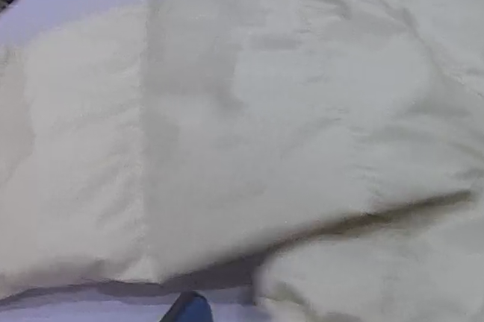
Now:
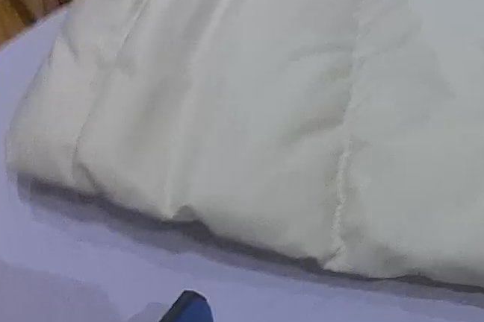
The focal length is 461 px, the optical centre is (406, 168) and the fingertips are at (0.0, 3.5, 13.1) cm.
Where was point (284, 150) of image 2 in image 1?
out of view
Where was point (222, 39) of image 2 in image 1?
out of view
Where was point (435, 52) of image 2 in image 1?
[30, 103]
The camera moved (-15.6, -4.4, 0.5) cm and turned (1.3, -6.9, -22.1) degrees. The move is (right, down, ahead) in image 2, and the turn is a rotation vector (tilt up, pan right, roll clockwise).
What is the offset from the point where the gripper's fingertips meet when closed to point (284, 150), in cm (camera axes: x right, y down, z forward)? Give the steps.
Match in image 1: out of view, so can't triangulate
Estimated depth ~ 15.0 cm
Right of the camera = (x - centre x) * depth / focal length = (284 - 406) * 15.0 / 461 = -4.0 cm
Down from the camera = (y - centre y) * depth / focal length = (150 - 168) * 15.0 / 461 = -0.6 cm
From the fingertips = (right, down, depth) - fingertips = (-4.0, -0.6, 15.0) - (0.0, 3.5, 13.1) = (-4.0, -4.1, 1.9) cm
Would closing now pinch that exact spot? no
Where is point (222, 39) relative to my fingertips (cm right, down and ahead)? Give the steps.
Match in image 1: out of view, so can't triangulate
Estimated depth ~ 15.6 cm
Right of the camera ~ -6.8 cm
Down from the camera ~ -4.7 cm
From the fingertips = (right, down, depth) - fingertips = (-6.8, -4.7, 15.6) - (0.0, 3.5, 13.1) = (-6.8, -8.2, 2.5) cm
Would closing now pinch that exact spot? no
